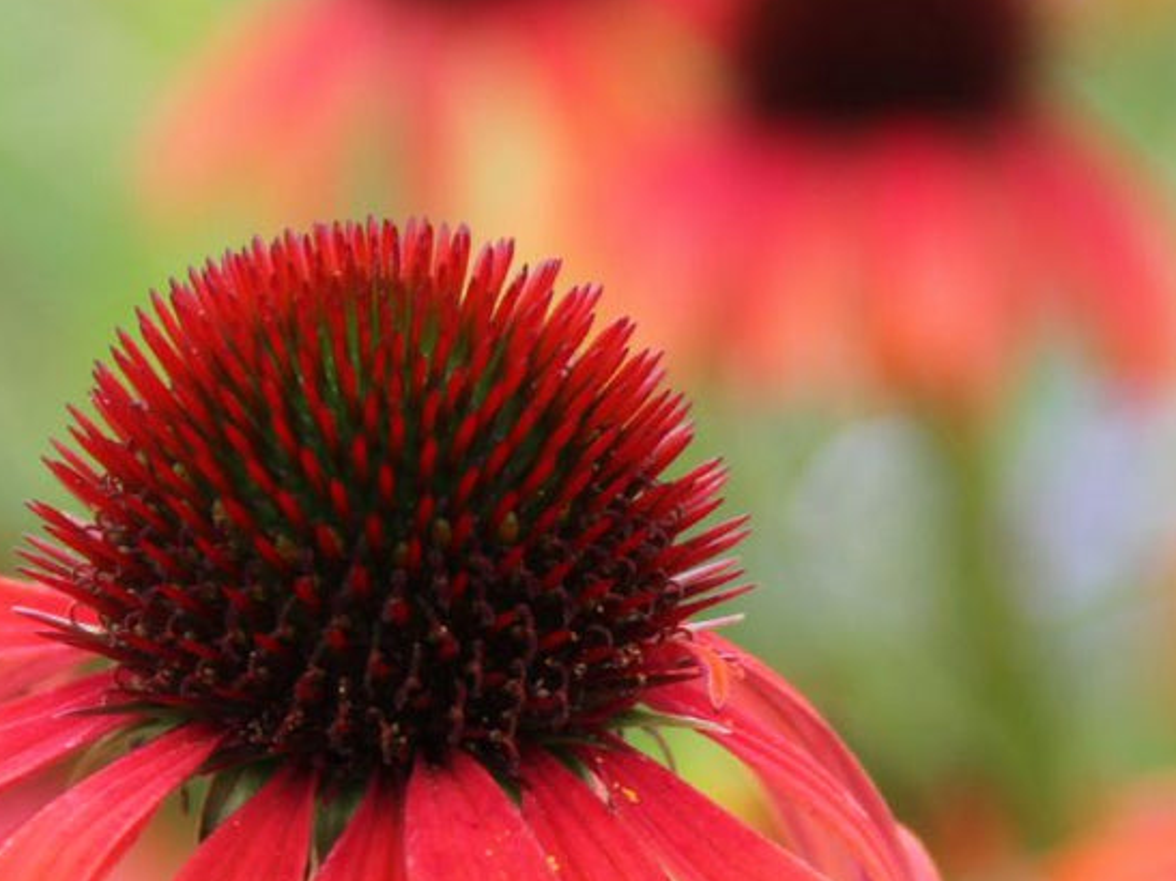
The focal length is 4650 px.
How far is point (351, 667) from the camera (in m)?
0.254
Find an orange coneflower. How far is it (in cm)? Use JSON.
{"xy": [368, 811], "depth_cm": 25.0}
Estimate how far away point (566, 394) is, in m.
0.265
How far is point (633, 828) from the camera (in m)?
0.250
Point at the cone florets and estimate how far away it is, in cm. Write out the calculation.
Pixel: (383, 506)
Edges: (61, 482), (732, 538)
Apparent span = √((732 − 61)² + (538 − 482)²) = 673 px
Actual span ≈ 3.8 cm
Distance = focal length × actual span / apparent span = 4650 × 3.8 / 673 = 26.3 cm
